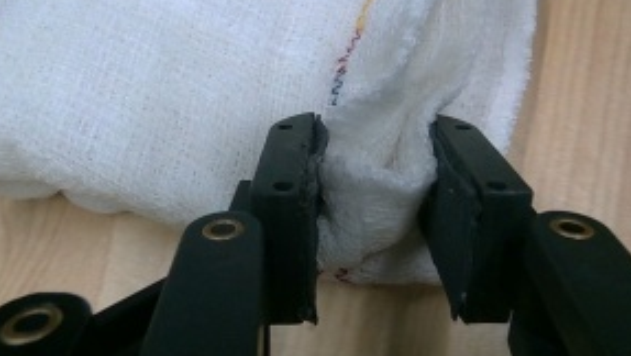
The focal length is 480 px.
> i need the depth for the spot at column 20, row 23
No need to be exact.
Close to 108 millimetres.
> depth of the spot at column 317, row 324
No need to be exact.
I'd estimate 105 millimetres.
> dist the spot at column 374, row 82 to the spot at column 20, row 23? No need to be exact.
80 millimetres
> Is the spot at column 161, row 343 nearer to the point the photo was taken from than the spot at column 293, row 198? Return a boolean.
true
> What's the range from the camera to the spot at column 374, row 82? No need to be exact.
Somewhere near 92 millimetres.
> How far is the spot at column 293, row 198 to the spot at column 317, row 324? No need to be exact.
Best guess: 43 millimetres.
> Find the depth of the spot at column 234, row 267. No need to be exact.
That's 64 millimetres.
> How far is the spot at column 515, row 267 from me, looking through this camera? No need to be exact.
Roughly 75 millimetres from the viewpoint.
